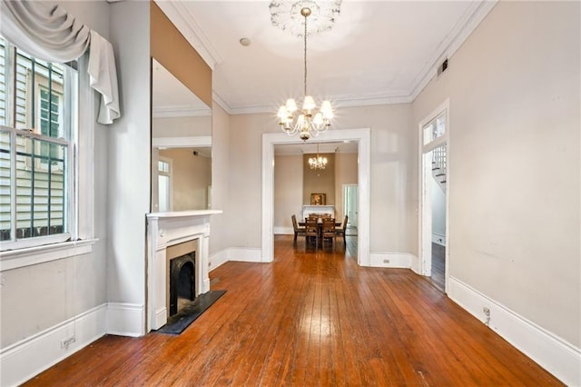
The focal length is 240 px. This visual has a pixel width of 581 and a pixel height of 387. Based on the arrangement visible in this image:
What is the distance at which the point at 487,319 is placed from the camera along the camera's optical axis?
2.48 metres

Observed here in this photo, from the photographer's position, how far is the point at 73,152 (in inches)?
83.3

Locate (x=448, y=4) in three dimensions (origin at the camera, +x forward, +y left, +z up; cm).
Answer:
(259, -168, 199)

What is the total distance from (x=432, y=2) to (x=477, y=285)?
306cm

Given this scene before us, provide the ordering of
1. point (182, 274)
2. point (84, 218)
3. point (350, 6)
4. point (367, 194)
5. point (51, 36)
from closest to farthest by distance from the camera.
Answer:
1. point (51, 36)
2. point (84, 218)
3. point (350, 6)
4. point (182, 274)
5. point (367, 194)

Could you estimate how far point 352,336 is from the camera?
2.30 metres

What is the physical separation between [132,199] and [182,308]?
142cm

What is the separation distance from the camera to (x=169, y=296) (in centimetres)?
262

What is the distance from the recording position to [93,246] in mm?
2232

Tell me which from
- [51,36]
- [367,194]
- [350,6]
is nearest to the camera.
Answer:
[51,36]

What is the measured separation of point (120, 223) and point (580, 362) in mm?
3704

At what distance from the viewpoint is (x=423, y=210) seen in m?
4.17

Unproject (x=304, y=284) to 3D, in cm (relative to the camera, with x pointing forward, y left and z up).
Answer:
(374, -22, -139)

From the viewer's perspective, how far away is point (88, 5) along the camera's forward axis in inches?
86.4

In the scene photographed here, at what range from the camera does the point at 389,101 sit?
4.77 meters

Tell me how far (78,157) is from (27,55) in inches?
30.9

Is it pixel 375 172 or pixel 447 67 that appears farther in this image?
pixel 375 172

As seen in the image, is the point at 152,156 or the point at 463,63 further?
the point at 463,63

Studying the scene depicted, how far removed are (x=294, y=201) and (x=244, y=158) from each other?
5.23 meters

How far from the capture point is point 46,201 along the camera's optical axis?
1.96 m

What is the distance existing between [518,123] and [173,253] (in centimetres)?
355

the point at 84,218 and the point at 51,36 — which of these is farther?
the point at 84,218

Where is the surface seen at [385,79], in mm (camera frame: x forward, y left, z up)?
(4203, -1629, 1957)
